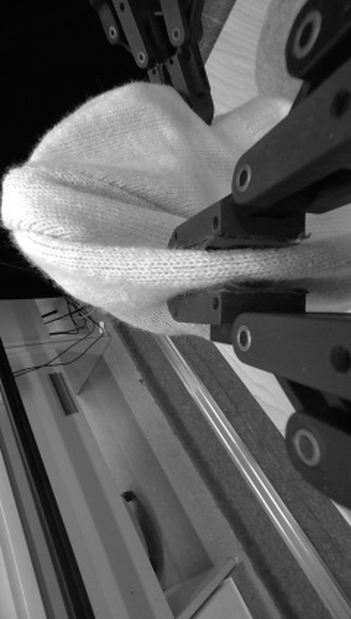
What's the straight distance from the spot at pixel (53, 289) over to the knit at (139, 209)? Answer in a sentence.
In the real scene, the spot at pixel (53, 289) and the knit at (139, 209) are separated by 149.2 cm, point to point.
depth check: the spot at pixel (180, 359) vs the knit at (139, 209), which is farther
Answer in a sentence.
Of the spot at pixel (180, 359) and the knit at (139, 209), the one with the larger depth is the spot at pixel (180, 359).
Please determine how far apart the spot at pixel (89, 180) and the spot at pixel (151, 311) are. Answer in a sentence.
Going straight from the spot at pixel (89, 180) to the spot at pixel (151, 311) covers 5.9 cm.
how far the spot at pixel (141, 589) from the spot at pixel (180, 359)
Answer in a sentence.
The spot at pixel (141, 589) and the spot at pixel (180, 359) are 78.6 cm apart.
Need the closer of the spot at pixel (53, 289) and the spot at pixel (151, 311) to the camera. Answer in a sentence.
Between the spot at pixel (53, 289) and the spot at pixel (151, 311), the one more in the foreground is the spot at pixel (151, 311).
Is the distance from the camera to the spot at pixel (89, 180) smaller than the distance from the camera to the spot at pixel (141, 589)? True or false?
True
